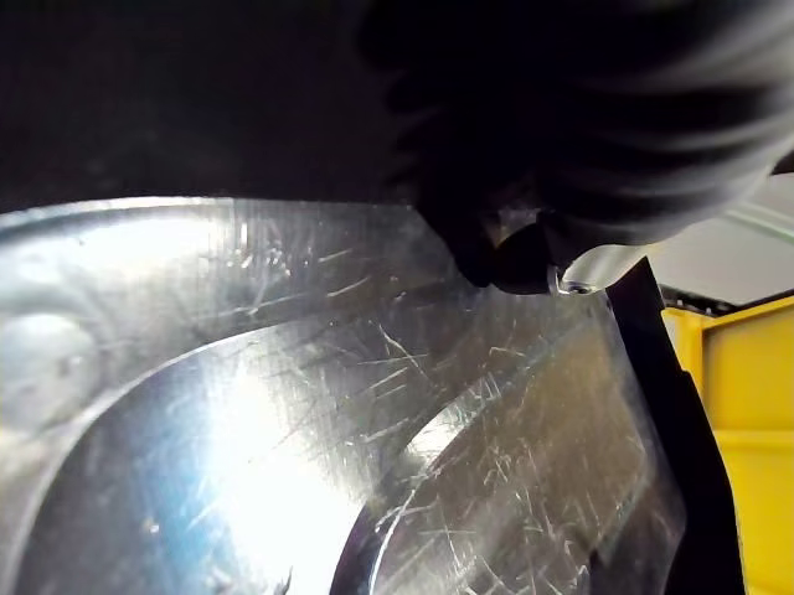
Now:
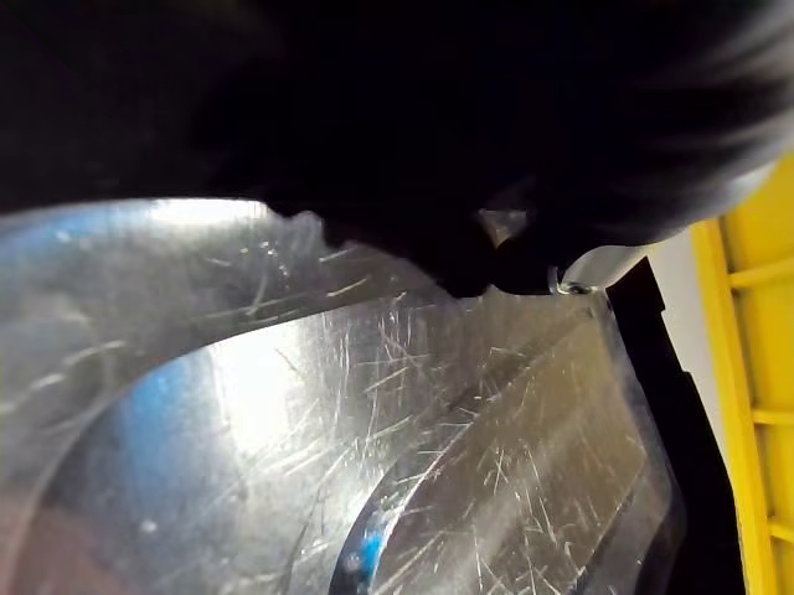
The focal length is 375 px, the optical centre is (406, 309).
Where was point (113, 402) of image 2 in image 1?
moved
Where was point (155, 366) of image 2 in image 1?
moved
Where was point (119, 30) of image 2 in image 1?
on the gripper
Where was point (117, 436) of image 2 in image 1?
moved
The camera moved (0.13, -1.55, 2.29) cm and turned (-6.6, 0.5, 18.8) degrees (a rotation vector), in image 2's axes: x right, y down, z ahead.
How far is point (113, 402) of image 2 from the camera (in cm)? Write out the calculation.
In image 1: it moved, so can't triangulate
Depth by eye ≈ 7.7 cm
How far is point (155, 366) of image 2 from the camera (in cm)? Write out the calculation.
In image 1: it moved, so can't triangulate
Depth by eye ≈ 8.1 cm
